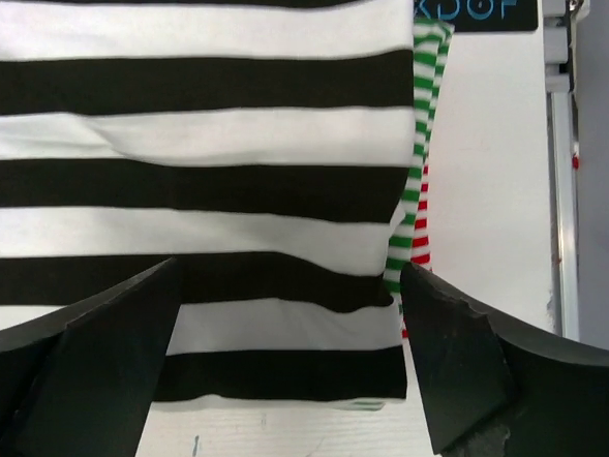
Under 40 centimetres from the camera, the spot at pixel (x=346, y=353)? Reply YES or NO.
Answer: YES
Under 13 centimetres from the camera, the spot at pixel (x=135, y=140)? Reply YES or NO.
Answer: NO
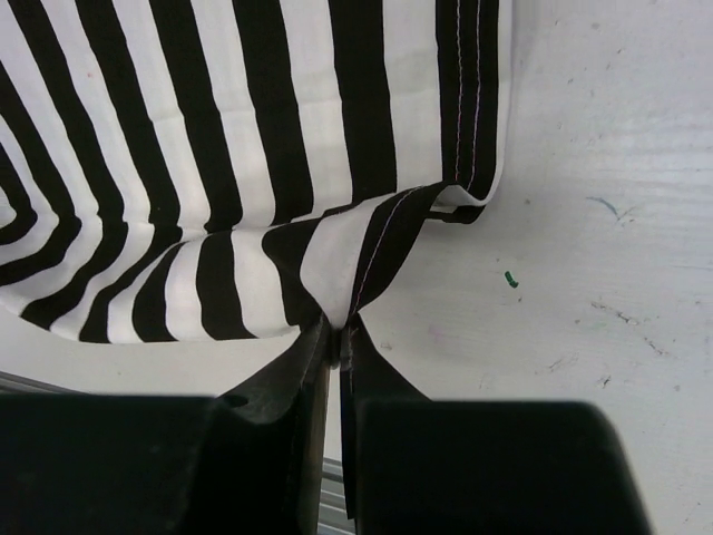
Under 10 centimetres from the camera, the spot at pixel (x=505, y=260)? Reply YES or NO.
Answer: NO
Under 9 centimetres from the camera, the spot at pixel (x=556, y=288)? Reply YES or NO.
Answer: NO
